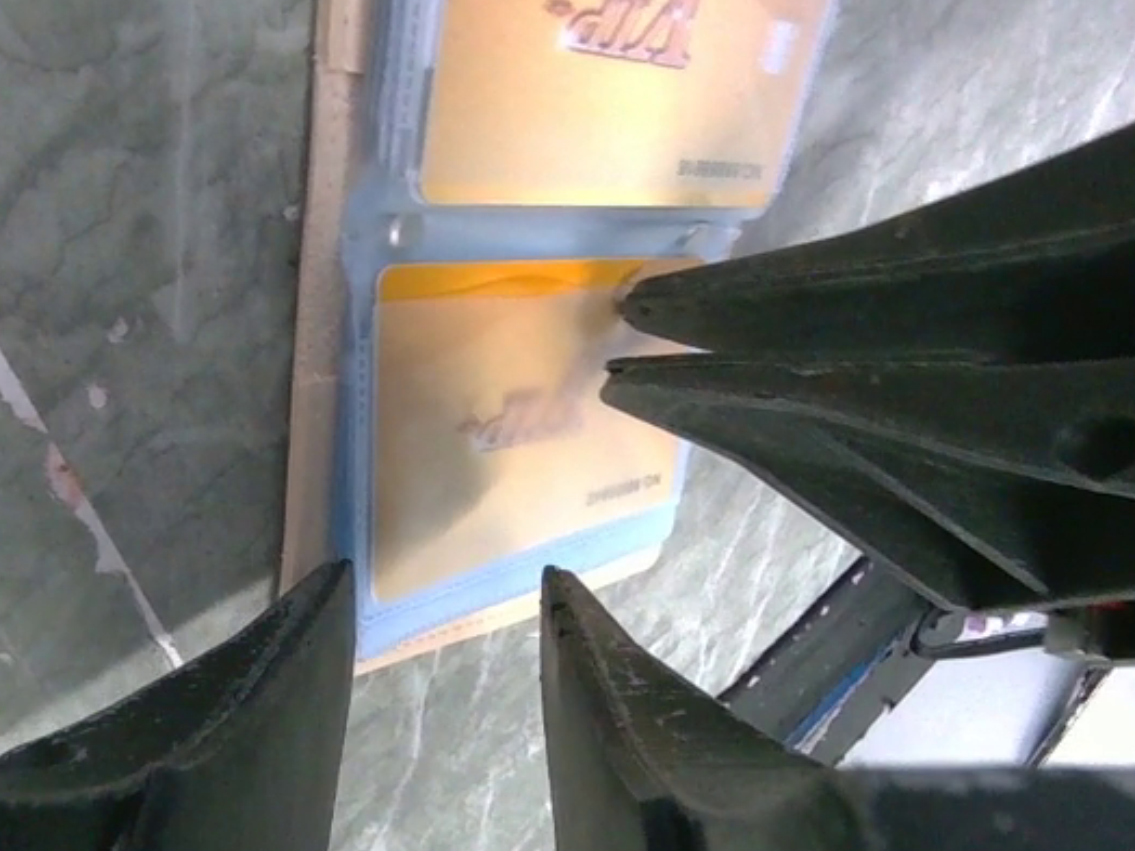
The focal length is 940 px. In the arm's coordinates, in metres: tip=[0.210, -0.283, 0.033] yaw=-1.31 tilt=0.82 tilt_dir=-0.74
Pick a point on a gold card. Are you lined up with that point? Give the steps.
Gold card: at (516, 466)
Where the gripper would land if lowered straight down: (392, 547)
Gap right in the image ≈ 0.028 m
Gap up in the image ≈ 0.006 m
Image right, in the arm's axes = (cos(yaw), sin(yaw)) = (cos(-1.31), sin(-1.31)) = (0.258, -0.966)
Image up, in the arm's axes = (-sin(yaw), cos(yaw)) = (0.966, 0.258)
Move = gap right × image right + gap up × image up = 0.028 × (0.258, -0.966) + 0.006 × (0.966, 0.258) = (0.013, -0.025) m
New position = tip + move = (0.210, -0.283) + (0.013, -0.025) = (0.223, -0.308) m
Distance to move = √(0.013² + (-0.025)²) = 0.028 m
Lined up (within 0.02 m)? 0.028 ≥ 0.02, so no
